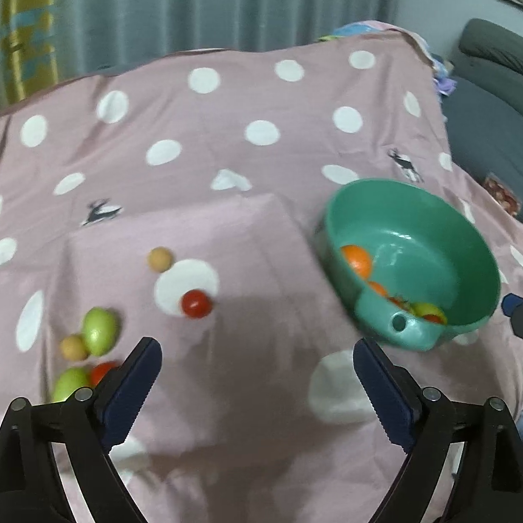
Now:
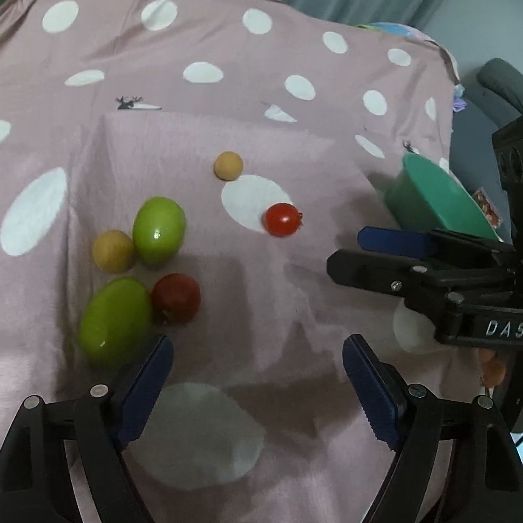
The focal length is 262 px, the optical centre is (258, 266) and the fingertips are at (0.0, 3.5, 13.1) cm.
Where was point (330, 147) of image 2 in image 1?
[267, 203]
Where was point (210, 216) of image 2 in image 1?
[143, 308]
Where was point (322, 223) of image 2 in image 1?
[242, 295]
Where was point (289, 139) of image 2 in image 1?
[221, 211]
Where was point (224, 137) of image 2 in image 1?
[158, 231]
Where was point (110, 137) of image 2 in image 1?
[71, 257]
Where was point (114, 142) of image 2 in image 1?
[75, 261]
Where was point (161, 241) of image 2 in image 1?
[97, 340]
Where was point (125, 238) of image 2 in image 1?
[77, 340]
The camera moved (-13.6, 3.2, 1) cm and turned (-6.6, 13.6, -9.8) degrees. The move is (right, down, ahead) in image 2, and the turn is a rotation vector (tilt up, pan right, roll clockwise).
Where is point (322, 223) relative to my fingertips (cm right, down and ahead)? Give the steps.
Match in image 1: (242, 295)
Lens distortion: small
With the camera's turn undone = (242, 295) rotated by (6.6, -13.6, 9.8) degrees = (176, 257)
Disparity in x = 176 - 322 = -146 px
Pixels from centre = 176 - 258 = -82 px
Depth = (focal length * move right - pixels from centre * move ahead) / disparity = (262 * (-13.6) - (-82) * 1) / (-146) = (-3563.2 - (-82)) / (-146) = -3481.2 / (-146) = 23.8 cm
Right of the camera: about 6.0 cm
Down from the camera: about -4.0 cm
Offset = (right, down, depth) - fingertips = (6.0, -4.0, 23.8) - (0.0, 3.5, 13.1) = (6.0, -7.5, 10.7) cm
Between the fingers? no
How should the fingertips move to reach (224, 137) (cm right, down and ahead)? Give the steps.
Match in image 1: (158, 231)
Lens distortion: significant, but it mostly cancels in the depth
With the camera's turn undone = (158, 231) rotated by (6.6, -13.6, 9.8) degrees = (86, 168)
Disparity in x = 86 - 224 = -138 px
Pixels from centre = 86 - 258 = -172 px
Depth = (focal length * move right - pixels from centre * move ahead) / disparity = (262 * (-13.6) - (-172) * 1) / (-138) = (-3563.2 - (-172)) / (-138) = -3391.2 / (-138) = 24.6 cm
Right of the camera: about -3.5 cm
Down from the camera: about -13.4 cm
Offset = (right, down, depth) - fingertips = (-3.5, -13.4, 24.6) - (0.0, 3.5, 13.1) = (-3.5, -16.9, 11.5) cm
Between the fingers? no
